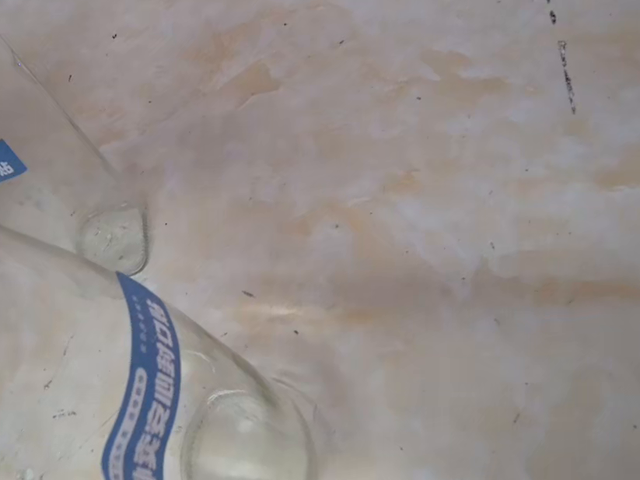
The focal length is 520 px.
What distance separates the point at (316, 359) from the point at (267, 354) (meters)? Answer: approximately 0.025 meters
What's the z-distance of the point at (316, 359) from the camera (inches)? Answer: approximately 10.8 inches
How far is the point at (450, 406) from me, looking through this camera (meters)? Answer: approximately 0.256 meters
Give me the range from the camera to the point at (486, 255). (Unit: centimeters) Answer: approximately 28.3 centimeters
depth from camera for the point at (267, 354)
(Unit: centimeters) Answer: approximately 27.8 centimeters
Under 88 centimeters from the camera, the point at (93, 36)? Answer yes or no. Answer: yes
